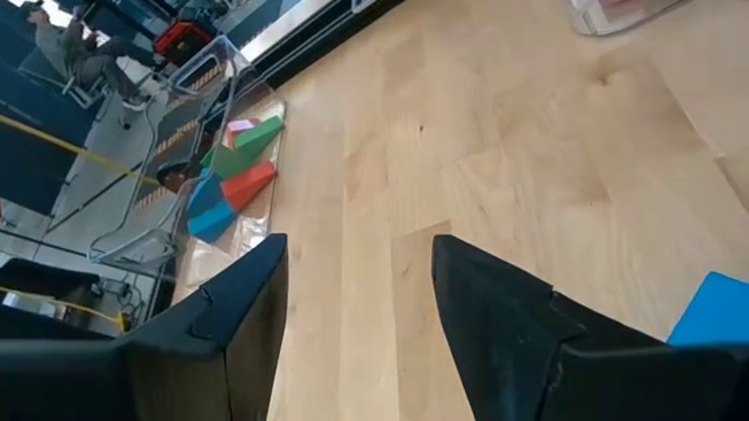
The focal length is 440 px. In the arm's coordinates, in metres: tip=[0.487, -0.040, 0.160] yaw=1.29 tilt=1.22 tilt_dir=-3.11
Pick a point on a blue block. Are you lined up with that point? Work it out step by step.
Blue block: pixel (712, 313)
Spot straight below the gripper: (576, 410)
Error right in the image ≈ 0.067 m
Error up in the image ≈ 0.020 m
Image right, in the arm's axes = (cos(yaw), sin(yaw)) = (cos(1.29), sin(1.29)) = (0.277, 0.961)
Image up, in the arm's axes = (-sin(yaw), cos(yaw)) = (-0.961, 0.277)
Move = error right · image right + error up · image up = 0.067 · (0.277, 0.961) + 0.020 · (-0.961, 0.277) = (-0.001, 0.070) m
Goal = tip + move = (0.487, -0.040) + (-0.001, 0.070) = (0.486, 0.030) m
Distance to move = √((-0.001)² + 0.070²) = 0.070 m
Lined up (within 0.02 m)? 0.070 ≥ 0.02, so no
